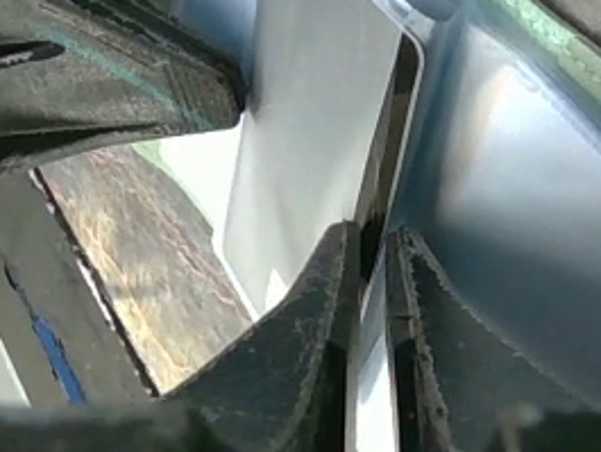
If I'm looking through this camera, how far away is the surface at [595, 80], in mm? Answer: Its depth is about 116 millimeters.
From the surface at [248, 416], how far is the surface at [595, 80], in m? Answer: It's about 0.068 meters.
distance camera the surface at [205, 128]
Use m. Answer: Its depth is about 0.181 meters.
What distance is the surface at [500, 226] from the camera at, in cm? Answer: Close to 13.4 centimeters.
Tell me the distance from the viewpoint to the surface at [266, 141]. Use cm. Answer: Roughly 18.2 centimeters from the viewpoint.
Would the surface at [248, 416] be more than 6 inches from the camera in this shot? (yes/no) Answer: no
